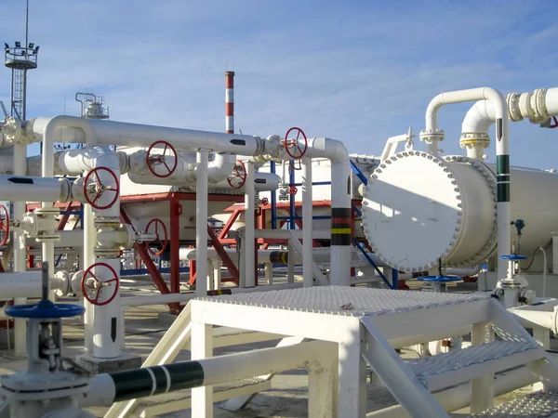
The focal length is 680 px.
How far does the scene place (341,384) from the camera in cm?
314

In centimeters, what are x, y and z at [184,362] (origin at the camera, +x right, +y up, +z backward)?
(-40, -66, -290)

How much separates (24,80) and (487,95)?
2015 centimetres

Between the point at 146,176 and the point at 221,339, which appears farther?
the point at 146,176

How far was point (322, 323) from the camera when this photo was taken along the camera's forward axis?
10.9ft

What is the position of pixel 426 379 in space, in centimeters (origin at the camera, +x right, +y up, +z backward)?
(66, -76, -304)

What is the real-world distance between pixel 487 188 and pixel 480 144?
158cm

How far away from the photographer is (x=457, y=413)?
16.3ft

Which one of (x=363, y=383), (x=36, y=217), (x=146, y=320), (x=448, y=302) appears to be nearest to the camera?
(x=363, y=383)

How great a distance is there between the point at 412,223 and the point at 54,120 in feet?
12.8

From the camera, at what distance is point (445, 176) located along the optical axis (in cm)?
723

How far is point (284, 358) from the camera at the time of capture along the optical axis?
3.51m

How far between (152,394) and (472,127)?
713cm

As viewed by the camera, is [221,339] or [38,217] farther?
[38,217]

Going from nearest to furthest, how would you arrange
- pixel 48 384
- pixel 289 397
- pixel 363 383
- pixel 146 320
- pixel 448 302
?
pixel 48 384
pixel 363 383
pixel 448 302
pixel 289 397
pixel 146 320

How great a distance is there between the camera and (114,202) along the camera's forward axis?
6.26 meters

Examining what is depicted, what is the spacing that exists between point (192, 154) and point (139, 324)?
8.30 feet

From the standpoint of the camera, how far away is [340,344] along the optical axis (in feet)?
10.6

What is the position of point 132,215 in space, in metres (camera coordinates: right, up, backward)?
(-2.48, -0.10, -11.51)

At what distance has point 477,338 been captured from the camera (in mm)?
4402

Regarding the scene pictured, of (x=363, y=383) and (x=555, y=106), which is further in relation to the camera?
(x=555, y=106)

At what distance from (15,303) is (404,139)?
22.4ft

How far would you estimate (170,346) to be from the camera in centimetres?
403
